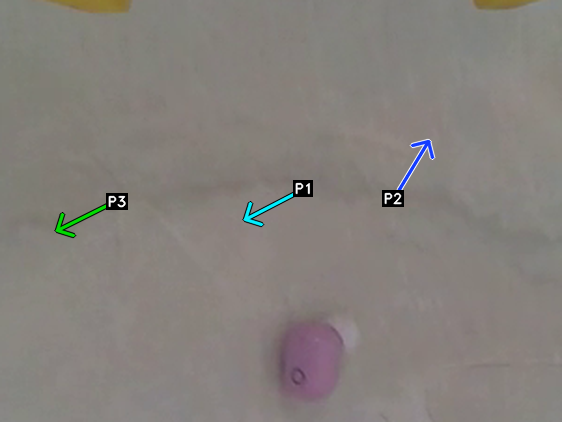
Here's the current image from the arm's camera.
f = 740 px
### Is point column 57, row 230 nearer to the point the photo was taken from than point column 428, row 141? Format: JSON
{"estimate": true}

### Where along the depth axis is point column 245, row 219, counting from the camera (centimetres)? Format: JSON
{"estimate_cm": 20.8}

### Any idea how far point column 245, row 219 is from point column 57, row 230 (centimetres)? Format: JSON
{"estimate_cm": 5.1}

